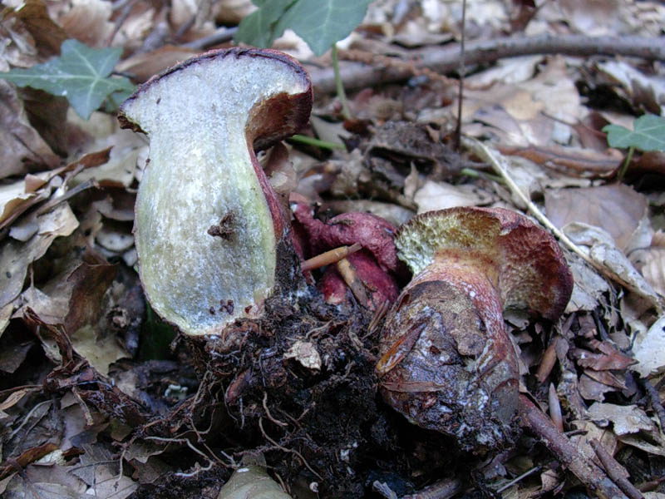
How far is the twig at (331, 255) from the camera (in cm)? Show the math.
Opposite edges: (301, 268), (361, 246)
Actual size ≈ 3.0 cm
Size in the image = √((361 - 301)² + (268 - 246)²) = 64 px
Focal length ≈ 860 px
Depth = focal length × actual size / size in the image = 860 × 3.0 / 64 = 40.3 cm
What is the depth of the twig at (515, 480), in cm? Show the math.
Opposite edges: (496, 492), (540, 466)
Actual size ≈ 2.1 cm
Size in the image = √((540 - 496)² + (492 - 466)²) = 51 px
Depth = focal length × actual size / size in the image = 860 × 2.1 / 51 = 35.4 cm
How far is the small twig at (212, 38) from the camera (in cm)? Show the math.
Opposite edges: (181, 47), (236, 29)
Actual size ≈ 4.8 cm
Size in the image = √((236 - 181)² + (47 - 29)²) = 58 px
Depth = focal length × actual size / size in the image = 860 × 4.8 / 58 = 71.2 cm
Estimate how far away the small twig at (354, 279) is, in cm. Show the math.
Opposite edges: (339, 260), (369, 306)
Actual size ≈ 2.6 cm
Size in the image = √((369 - 339)² + (306 - 260)²) = 55 px
Depth = focal length × actual size / size in the image = 860 × 2.6 / 55 = 40.7 cm
